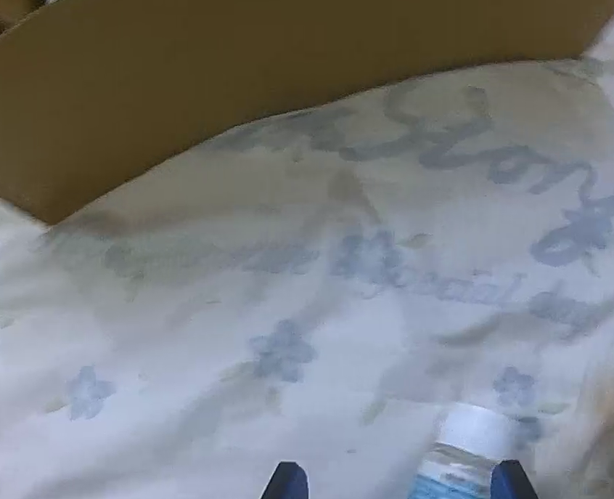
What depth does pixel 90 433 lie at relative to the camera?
0.491ft

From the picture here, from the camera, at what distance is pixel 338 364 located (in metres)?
0.150

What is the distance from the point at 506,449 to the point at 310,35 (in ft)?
0.506

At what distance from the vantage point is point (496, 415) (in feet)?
0.400

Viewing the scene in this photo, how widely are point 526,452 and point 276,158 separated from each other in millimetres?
148

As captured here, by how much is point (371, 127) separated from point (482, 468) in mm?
137

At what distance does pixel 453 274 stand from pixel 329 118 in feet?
0.273

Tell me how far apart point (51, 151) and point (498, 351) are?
7.12 inches

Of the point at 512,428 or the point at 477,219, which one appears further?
the point at 477,219

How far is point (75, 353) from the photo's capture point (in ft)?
0.527

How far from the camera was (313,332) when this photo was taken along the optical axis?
155mm

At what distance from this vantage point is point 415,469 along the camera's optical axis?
135mm

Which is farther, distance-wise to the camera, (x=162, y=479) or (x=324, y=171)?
(x=324, y=171)

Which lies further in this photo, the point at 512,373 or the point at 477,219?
the point at 477,219

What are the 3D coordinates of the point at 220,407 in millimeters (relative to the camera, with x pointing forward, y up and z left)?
(149, -54, 32)

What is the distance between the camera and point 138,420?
15.0 centimetres

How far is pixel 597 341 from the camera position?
0.468 feet

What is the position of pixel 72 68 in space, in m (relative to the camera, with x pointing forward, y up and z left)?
(0.119, 0.060, 0.075)

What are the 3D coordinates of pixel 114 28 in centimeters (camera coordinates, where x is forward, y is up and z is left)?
(11.3, 6.8, 5.9)

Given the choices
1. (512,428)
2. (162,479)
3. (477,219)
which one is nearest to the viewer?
(512,428)

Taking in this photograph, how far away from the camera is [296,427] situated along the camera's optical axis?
5.65 inches

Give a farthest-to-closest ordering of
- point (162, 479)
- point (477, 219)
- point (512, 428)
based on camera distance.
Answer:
point (477, 219)
point (162, 479)
point (512, 428)

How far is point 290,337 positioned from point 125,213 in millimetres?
88
